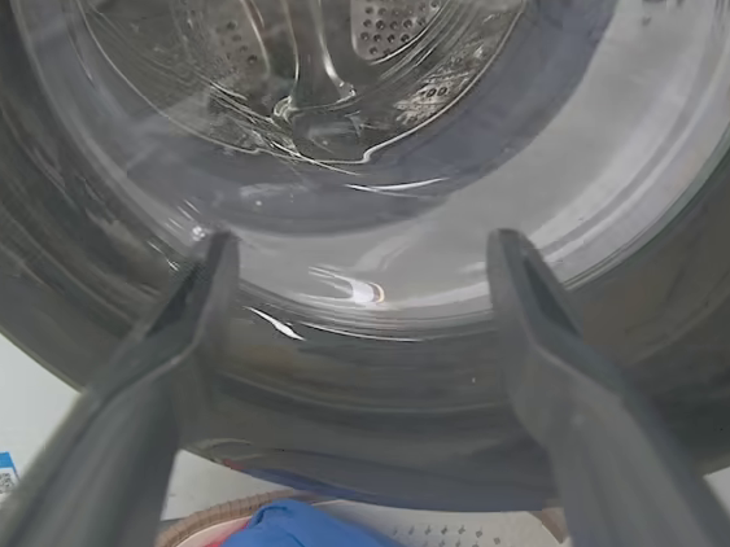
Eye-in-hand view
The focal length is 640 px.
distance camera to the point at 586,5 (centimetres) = 35.9
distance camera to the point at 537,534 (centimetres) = 46.3
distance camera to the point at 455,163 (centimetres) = 40.5
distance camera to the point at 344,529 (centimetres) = 44.1
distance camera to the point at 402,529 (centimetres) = 48.7
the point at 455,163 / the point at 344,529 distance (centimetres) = 25.4
